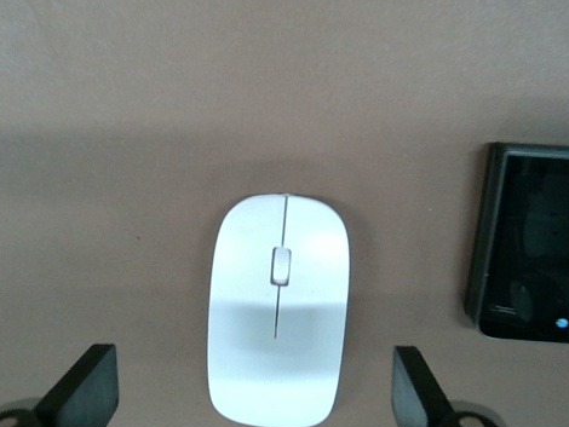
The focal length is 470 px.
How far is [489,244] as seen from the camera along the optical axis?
190mm

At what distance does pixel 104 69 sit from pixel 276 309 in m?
0.12

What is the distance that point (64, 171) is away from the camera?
0.20m

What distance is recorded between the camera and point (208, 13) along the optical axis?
0.606ft

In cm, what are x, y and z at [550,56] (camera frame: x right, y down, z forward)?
(10.6, -6.3, 18.3)

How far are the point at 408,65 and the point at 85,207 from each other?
0.496ft

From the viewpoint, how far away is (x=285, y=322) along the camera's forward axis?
0.630 feet

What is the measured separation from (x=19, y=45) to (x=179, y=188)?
88mm

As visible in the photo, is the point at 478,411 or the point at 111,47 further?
the point at 478,411

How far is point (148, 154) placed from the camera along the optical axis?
7.90 inches

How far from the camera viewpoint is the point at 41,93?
196 mm

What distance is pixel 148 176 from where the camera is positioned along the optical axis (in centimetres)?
20.3

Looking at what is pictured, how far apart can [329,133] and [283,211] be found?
1.50 inches

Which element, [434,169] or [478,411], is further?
[478,411]

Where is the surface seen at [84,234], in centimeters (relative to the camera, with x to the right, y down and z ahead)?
(-9.0, 0.9, 21.1)

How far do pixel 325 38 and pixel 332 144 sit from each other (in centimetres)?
4.3

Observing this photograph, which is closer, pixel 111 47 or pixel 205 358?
pixel 111 47

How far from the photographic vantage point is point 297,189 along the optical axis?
0.20 meters

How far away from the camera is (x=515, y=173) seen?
0.600 ft

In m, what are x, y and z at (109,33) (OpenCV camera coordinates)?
(-0.072, -0.074, 0.188)

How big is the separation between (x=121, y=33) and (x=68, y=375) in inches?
5.20
